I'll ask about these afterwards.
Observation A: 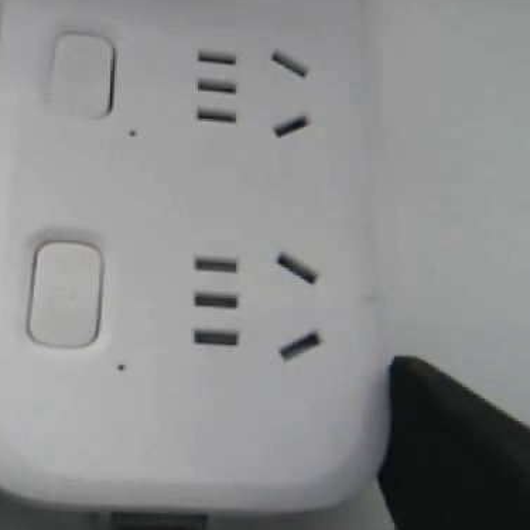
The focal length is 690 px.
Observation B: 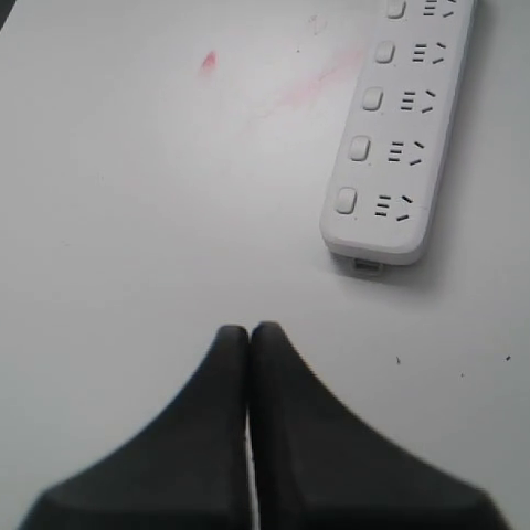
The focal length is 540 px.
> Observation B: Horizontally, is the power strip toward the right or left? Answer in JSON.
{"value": "right"}
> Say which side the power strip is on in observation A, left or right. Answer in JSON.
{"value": "left"}
